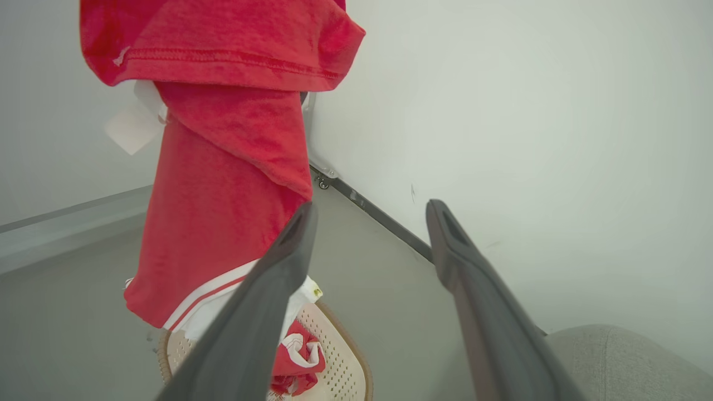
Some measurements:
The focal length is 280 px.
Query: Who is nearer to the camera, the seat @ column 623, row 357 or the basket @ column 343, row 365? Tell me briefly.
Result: The seat, it seems.
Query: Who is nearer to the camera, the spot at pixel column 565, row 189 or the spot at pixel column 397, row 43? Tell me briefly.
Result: The spot at pixel column 565, row 189, it seems.
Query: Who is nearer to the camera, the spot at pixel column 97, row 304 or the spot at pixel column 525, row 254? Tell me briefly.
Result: The spot at pixel column 97, row 304, it seems.
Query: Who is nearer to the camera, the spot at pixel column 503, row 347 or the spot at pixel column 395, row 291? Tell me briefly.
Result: The spot at pixel column 503, row 347, it seems.
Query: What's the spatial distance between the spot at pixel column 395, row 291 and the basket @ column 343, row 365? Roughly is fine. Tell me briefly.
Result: It's about 342mm.
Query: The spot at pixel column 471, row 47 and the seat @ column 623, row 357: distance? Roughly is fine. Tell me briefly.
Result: I'd say 644mm.
